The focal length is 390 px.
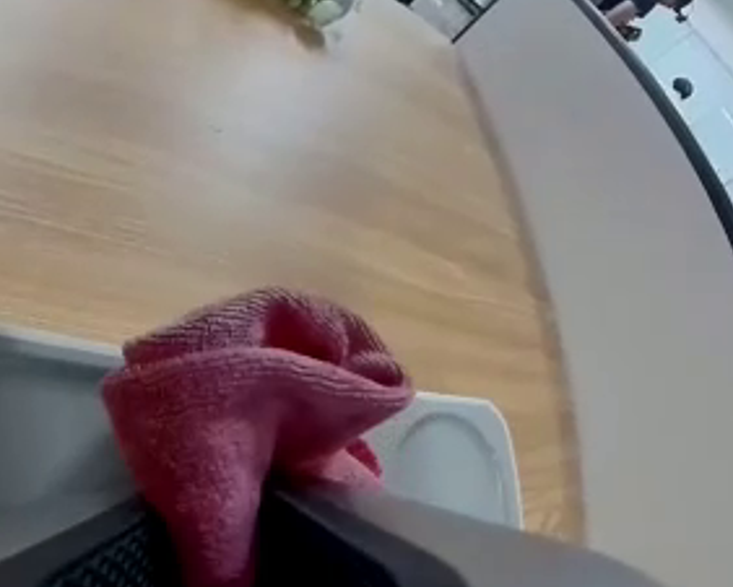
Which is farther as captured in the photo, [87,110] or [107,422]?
[87,110]

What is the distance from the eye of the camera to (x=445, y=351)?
1.155 feet

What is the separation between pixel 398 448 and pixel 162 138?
23.4cm

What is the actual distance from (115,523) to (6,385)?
5.0 centimetres

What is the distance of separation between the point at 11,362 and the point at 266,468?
74 mm

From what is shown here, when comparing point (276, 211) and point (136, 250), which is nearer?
point (136, 250)

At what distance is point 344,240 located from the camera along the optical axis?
0.312 metres

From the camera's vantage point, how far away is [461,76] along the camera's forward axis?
70.2 cm

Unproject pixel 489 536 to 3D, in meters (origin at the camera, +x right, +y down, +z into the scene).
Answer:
(0.027, 0.047, 0.075)

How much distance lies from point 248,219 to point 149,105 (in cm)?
11.1

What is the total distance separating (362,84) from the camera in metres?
0.437

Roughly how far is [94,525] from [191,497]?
2.2 centimetres

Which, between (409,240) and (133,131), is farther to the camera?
(409,240)

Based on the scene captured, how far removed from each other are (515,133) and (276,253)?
0.550m

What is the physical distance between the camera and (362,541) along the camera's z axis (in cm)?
7.1

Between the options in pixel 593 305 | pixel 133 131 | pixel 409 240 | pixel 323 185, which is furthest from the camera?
pixel 593 305

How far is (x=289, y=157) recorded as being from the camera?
305 mm

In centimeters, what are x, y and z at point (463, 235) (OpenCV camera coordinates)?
(10.9, -6.3, 44.9)

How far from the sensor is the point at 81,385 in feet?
0.286

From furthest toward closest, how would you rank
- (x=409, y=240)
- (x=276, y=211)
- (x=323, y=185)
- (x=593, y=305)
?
(x=593, y=305), (x=409, y=240), (x=323, y=185), (x=276, y=211)

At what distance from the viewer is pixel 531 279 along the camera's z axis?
53.3 cm

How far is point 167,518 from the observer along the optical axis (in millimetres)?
76

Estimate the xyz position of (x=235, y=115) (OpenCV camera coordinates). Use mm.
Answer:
(-97, -143, 282)
